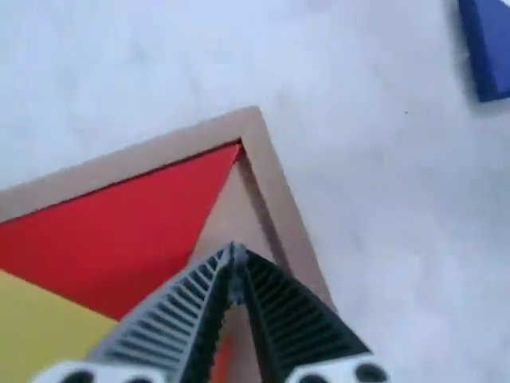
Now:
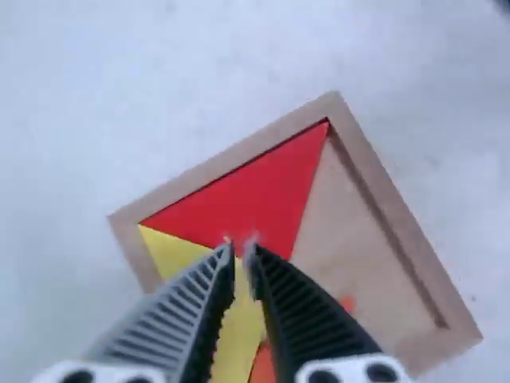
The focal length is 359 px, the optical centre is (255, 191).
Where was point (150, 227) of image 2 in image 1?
out of view
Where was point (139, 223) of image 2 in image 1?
out of view
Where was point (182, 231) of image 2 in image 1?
[7, 264]
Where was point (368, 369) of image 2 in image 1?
on the gripper
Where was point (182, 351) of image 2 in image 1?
on the gripper
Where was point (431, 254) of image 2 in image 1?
hidden
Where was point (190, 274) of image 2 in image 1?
on the gripper
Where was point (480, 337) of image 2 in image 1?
out of view
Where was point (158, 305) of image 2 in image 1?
on the gripper
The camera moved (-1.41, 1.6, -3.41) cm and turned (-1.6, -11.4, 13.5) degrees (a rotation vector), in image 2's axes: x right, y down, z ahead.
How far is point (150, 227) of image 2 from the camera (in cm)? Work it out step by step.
Match in image 1: out of view, so can't triangulate
Depth: about 16.1 cm
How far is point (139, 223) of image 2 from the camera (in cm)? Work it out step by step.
Match in image 1: out of view, so can't triangulate
Depth: about 16.2 cm
